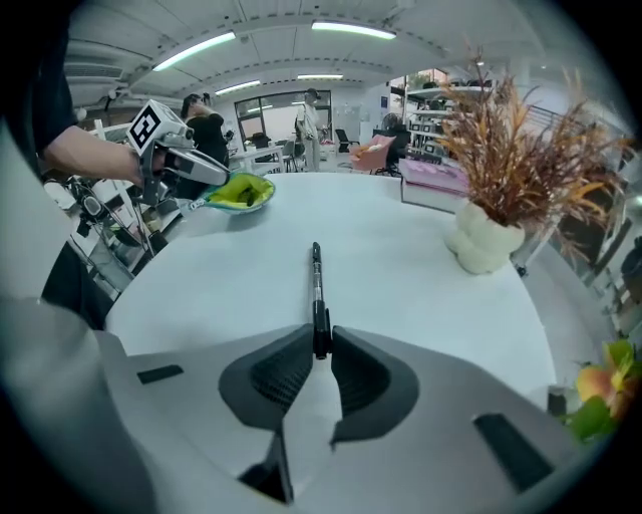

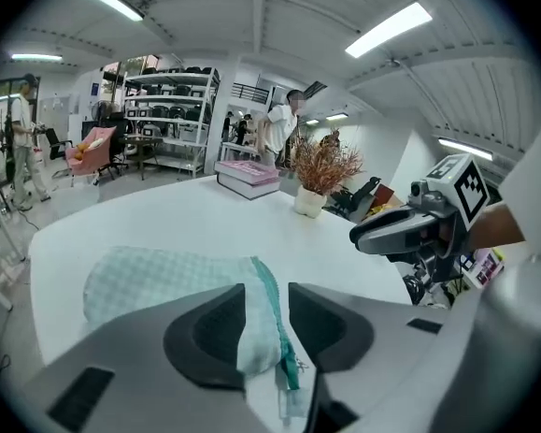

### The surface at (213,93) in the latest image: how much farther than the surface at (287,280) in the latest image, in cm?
Roughly 193.7 centimeters

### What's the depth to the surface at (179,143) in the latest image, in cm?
Roughly 200.0 centimeters

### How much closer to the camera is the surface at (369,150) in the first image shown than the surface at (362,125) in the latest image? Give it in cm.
103.6 centimeters

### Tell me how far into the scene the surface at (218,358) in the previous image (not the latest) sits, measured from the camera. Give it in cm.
Roughly 11.3 centimeters

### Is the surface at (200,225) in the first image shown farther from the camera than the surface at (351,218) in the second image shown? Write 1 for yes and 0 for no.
0

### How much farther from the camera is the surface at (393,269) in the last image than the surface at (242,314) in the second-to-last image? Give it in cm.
16.2 centimeters

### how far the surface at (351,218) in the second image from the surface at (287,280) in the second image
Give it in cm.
Roughly 325.4 centimeters

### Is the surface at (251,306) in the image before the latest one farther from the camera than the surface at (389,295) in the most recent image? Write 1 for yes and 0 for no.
0

